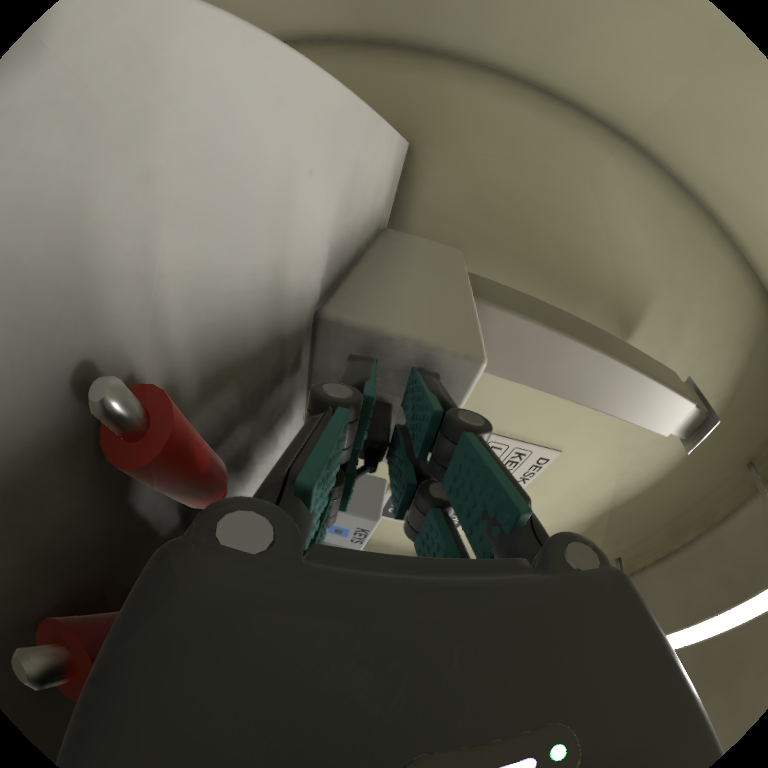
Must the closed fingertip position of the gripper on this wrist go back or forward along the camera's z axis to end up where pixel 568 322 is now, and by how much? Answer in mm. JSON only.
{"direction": "forward", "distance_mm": 130}

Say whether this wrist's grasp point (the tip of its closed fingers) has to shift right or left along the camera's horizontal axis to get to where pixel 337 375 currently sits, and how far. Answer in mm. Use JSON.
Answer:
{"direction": "left", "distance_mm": 23}

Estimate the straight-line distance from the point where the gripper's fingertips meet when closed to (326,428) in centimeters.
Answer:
6.2

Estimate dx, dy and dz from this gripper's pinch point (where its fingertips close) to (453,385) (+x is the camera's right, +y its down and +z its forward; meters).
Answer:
(0.034, -0.018, 0.018)

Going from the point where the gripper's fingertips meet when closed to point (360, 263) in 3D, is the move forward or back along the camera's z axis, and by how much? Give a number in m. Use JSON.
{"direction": "forward", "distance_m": 0.058}

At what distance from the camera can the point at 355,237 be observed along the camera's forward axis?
0.562 feet

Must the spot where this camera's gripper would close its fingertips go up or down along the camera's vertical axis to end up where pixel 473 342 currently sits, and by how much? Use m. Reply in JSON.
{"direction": "up", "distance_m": 0.039}

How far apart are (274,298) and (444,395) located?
0.217ft

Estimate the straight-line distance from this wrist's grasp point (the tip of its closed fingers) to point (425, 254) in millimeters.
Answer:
170

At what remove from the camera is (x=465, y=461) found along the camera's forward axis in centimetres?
7.9

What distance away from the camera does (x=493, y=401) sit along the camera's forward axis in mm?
484

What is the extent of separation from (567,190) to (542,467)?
52.9 centimetres

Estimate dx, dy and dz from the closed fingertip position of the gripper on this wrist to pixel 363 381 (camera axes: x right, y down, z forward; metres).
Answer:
(-0.006, -0.020, -0.027)

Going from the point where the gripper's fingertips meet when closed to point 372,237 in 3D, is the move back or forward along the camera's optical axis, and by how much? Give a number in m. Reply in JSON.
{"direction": "forward", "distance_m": 0.110}

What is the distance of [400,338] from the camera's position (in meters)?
0.13

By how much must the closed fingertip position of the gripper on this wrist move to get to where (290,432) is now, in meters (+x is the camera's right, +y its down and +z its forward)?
(-0.050, 0.007, 0.028)

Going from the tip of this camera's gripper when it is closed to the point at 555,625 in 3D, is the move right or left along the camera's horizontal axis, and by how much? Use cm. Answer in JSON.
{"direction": "right", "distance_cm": 2.3}

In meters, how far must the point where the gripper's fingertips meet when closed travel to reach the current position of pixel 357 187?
0.12

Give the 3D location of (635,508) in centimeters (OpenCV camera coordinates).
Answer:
(79.1, 39.1, 66.5)

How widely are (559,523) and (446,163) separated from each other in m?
0.94
